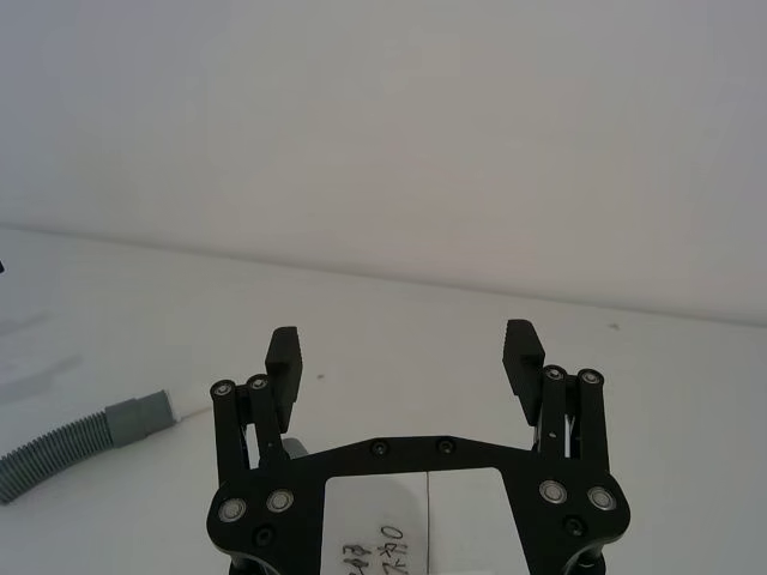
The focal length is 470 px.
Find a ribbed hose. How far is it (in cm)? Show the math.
Pixel: (60, 447)
Endpoints: (71, 422), (88, 458)
Span in pixels = √((88 - 71)² + (458 - 422)²) = 40 px
Actual span ≈ 2.5 cm
Depth = focal length × actual span / span in pixels = 470 × 2.5 / 40 = 29.4 cm
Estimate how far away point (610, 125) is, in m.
0.380
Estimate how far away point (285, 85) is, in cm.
41.2
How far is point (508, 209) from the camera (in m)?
0.435
